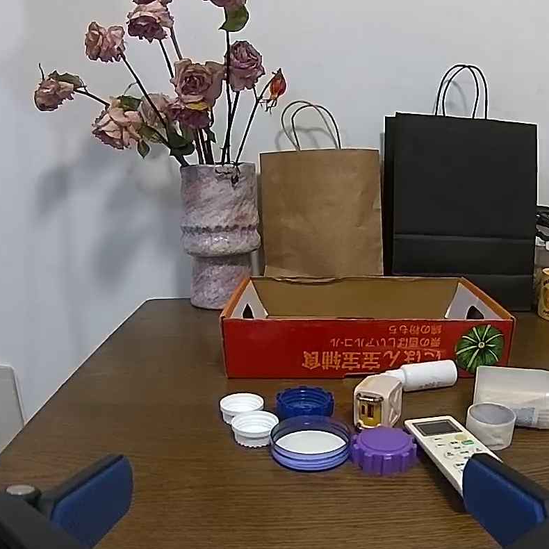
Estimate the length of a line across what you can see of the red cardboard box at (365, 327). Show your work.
True size: about 32.7 cm
Edge pixels: (222, 328), (513, 326)
Size in pixels = sqrt((513 - 222)^2 + (328 - 326)^2) = 291 px
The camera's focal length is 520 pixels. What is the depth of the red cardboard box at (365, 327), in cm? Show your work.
Depth = focal length * true size / size in pixels = 520 * 32.7 / 291 = 58.4 cm
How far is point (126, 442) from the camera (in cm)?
44.9
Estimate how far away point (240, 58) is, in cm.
66.6
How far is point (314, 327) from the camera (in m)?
0.56
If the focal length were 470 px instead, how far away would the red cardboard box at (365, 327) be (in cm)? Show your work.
Depth = focal length * true size / size in pixels = 470 * 32.7 / 291 = 52.8 cm
